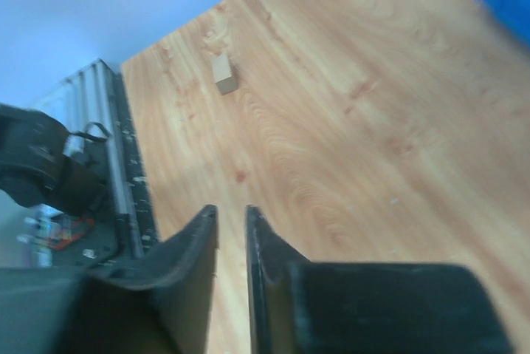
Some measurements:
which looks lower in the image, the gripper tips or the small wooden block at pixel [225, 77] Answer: the gripper tips
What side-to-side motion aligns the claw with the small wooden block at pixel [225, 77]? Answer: left 18 mm
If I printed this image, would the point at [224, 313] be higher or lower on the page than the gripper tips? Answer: lower
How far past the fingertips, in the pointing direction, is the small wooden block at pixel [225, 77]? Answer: 286 mm
